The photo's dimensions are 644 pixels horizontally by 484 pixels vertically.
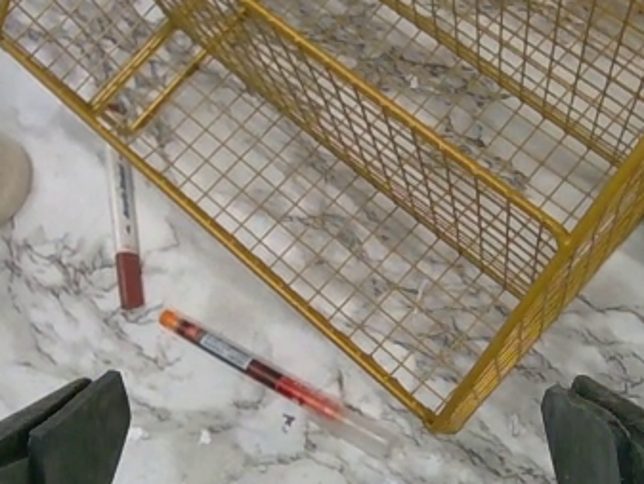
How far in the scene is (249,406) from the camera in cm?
39.2

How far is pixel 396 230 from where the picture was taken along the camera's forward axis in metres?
0.398

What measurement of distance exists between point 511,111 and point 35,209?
0.281 m

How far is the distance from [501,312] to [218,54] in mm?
217

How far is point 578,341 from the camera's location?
1.181ft

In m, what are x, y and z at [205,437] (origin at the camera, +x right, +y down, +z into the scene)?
(-0.061, 0.103, 0.393)

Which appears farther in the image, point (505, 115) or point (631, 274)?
point (505, 115)

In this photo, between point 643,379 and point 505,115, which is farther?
point 505,115

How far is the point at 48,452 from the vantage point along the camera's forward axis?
115 mm

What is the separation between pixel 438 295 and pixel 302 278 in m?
0.072

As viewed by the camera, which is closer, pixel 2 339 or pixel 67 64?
pixel 2 339

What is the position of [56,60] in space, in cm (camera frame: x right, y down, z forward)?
(-16.3, -11.1, 47.8)

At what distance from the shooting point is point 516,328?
236 millimetres

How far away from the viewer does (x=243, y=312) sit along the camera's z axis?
0.406m

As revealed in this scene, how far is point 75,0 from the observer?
1.608 feet

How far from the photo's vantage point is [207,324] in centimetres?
41.0

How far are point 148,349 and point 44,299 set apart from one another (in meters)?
0.073
